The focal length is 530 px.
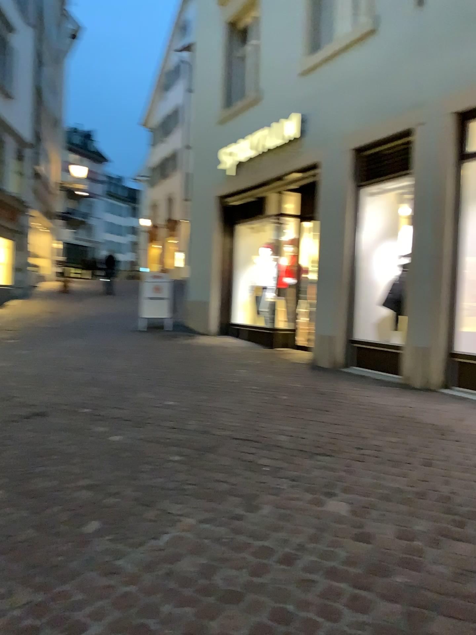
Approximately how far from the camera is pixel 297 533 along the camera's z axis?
2416mm

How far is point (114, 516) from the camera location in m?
2.64

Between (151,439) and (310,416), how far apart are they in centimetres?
125

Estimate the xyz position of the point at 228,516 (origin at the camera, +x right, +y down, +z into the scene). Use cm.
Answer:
(-4, 102, 261)

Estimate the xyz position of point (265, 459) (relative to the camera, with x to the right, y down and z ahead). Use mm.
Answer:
(177, 931, 3305)

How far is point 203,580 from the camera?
2.10 meters

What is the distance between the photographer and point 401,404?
176 inches

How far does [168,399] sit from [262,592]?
289 cm

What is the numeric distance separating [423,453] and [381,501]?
74 cm

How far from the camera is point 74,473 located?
319 cm

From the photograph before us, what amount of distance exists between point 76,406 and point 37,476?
1485mm

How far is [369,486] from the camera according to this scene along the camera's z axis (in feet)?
9.37

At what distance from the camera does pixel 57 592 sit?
6.74 feet

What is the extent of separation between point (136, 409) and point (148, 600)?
2586 mm

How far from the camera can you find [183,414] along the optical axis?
14.2 ft

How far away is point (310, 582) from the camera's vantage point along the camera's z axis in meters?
2.05

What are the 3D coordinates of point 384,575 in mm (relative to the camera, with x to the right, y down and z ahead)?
(581, 1044, 2076)
